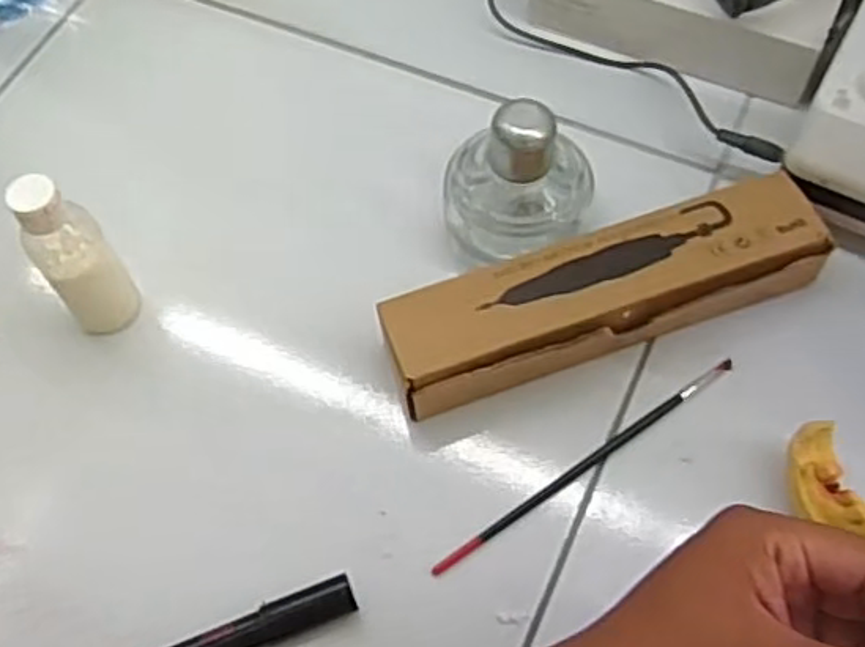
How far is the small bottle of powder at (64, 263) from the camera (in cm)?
43.6
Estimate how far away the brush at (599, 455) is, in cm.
43.4
